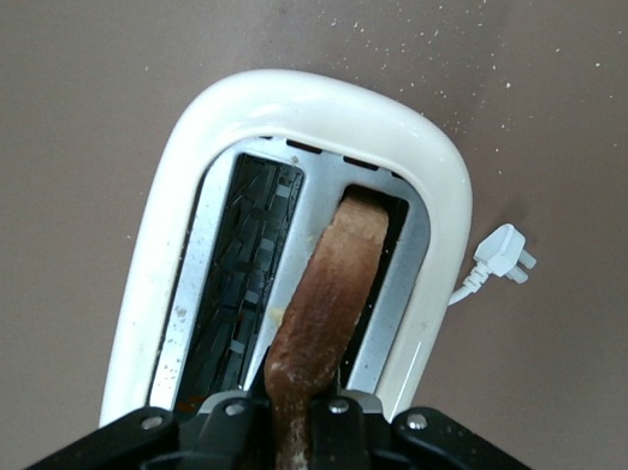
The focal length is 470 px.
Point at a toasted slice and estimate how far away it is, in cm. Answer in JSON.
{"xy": [331, 299], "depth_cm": 13.0}
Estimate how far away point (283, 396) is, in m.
0.123
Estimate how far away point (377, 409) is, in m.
0.127
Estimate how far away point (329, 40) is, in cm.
31.4
